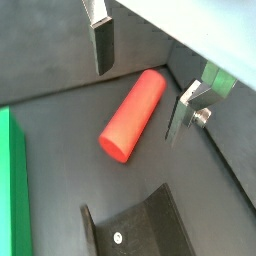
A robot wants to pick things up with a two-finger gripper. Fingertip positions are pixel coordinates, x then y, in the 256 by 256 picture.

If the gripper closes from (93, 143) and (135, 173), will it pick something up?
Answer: No

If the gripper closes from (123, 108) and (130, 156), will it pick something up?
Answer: No

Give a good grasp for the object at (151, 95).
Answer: [[119, 104], [153, 126]]

